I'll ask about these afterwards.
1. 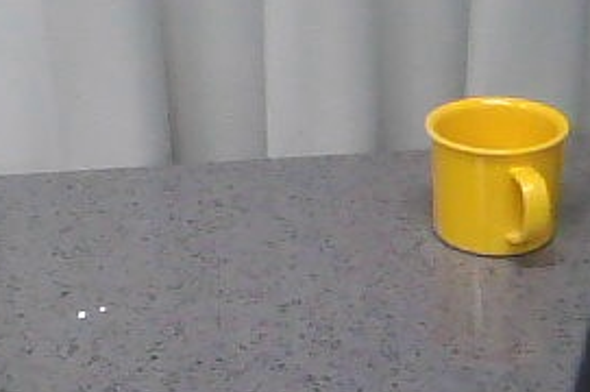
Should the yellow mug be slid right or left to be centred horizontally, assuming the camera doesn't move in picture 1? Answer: left
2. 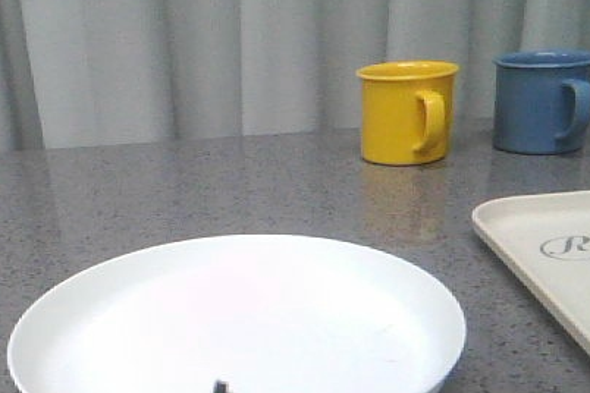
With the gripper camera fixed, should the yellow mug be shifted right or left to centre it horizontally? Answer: left
